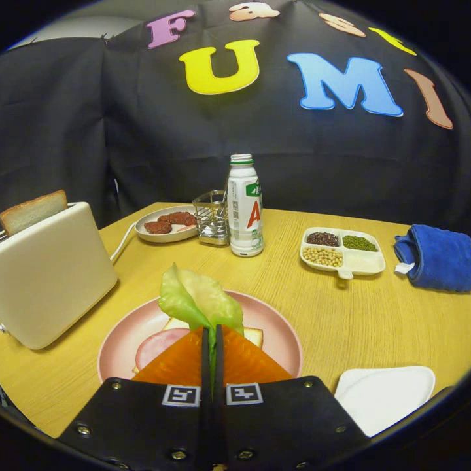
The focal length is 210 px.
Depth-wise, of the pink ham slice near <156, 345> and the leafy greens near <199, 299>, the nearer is the leafy greens.
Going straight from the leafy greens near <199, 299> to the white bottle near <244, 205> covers 23.0 centimetres.
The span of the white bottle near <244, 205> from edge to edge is 5.8 centimetres.
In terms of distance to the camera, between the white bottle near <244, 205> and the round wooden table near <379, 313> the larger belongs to the white bottle.
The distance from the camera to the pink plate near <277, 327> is 20.6 centimetres.
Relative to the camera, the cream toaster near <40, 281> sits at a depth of 19.5 centimetres.
